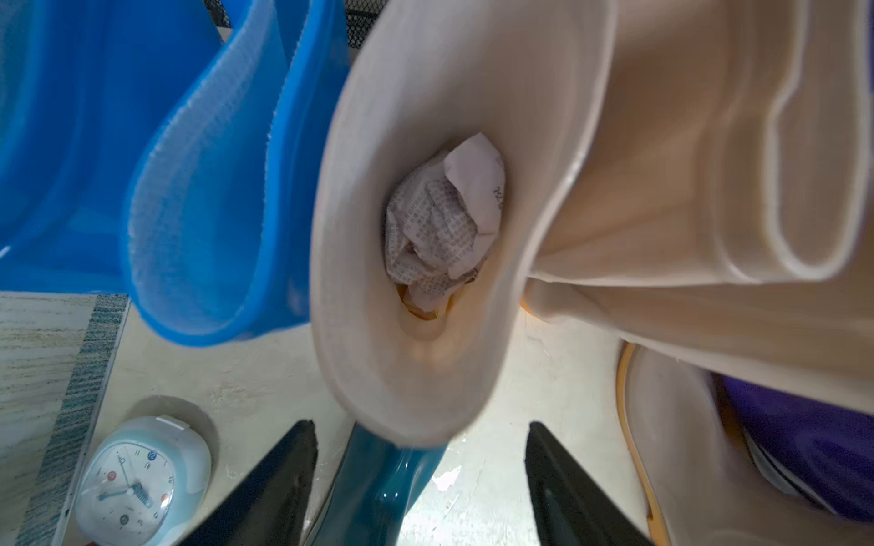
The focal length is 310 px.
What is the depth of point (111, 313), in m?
0.33
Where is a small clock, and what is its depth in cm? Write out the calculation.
Pixel: (144, 484)
Opposite edges: (92, 457), (195, 512)
Span in the image = √((195 − 92)² + (512 − 457)²) = 117 px
Actual span ≈ 10.2 cm
Depth = focal length × actual span ÷ span in the image = 310 × 10.2 ÷ 117 = 27.0 cm
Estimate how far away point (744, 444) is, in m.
0.27
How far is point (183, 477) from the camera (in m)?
0.28
